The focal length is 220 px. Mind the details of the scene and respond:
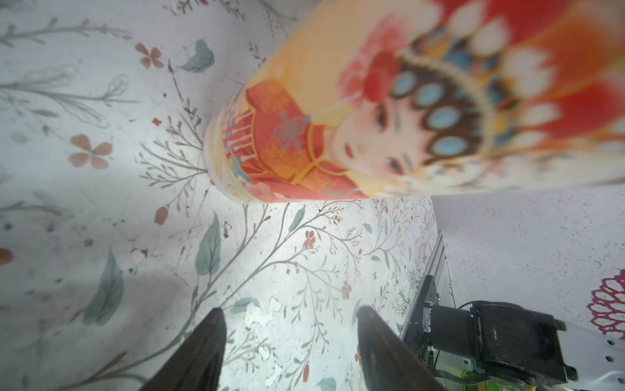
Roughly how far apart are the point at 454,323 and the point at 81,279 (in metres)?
0.42

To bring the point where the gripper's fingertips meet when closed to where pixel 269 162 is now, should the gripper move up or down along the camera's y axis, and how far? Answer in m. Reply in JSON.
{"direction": "up", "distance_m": 0.061}

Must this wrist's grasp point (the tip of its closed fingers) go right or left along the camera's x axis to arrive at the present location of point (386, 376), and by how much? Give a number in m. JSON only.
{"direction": "right", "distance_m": 0.031}

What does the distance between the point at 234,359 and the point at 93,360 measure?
0.205ft

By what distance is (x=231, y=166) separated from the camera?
0.343 feet

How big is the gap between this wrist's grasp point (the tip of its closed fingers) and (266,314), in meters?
0.05

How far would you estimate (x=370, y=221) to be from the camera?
262 mm

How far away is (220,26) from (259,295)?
163mm

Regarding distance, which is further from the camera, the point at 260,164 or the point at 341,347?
the point at 341,347

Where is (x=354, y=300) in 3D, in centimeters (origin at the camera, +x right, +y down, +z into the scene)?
(5.7, 9.9, 21.7)

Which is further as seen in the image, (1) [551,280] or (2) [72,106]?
(1) [551,280]

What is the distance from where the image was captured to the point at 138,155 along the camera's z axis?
0.10 meters

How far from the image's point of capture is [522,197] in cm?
49.0

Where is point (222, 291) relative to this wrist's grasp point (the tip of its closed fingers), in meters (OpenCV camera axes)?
(-0.042, 0.000, 0.026)

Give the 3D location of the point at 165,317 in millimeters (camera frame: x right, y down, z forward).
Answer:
(-60, 53, 99)

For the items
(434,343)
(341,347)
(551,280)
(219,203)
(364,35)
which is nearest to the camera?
(364,35)

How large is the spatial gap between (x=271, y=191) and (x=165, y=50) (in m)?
0.09

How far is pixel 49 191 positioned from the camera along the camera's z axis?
8.0cm

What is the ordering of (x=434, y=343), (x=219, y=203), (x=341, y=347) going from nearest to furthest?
(x=219, y=203) → (x=341, y=347) → (x=434, y=343)

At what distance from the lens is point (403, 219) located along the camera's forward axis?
348mm

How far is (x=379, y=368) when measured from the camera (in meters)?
0.08

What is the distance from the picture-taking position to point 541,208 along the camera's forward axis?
0.47m

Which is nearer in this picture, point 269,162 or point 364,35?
point 364,35

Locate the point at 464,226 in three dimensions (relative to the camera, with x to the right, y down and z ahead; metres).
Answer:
(0.433, 0.081, 0.565)

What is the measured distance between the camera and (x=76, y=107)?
0.09 meters

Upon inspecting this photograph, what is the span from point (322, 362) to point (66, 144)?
0.20 metres

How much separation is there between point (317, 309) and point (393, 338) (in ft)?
0.36
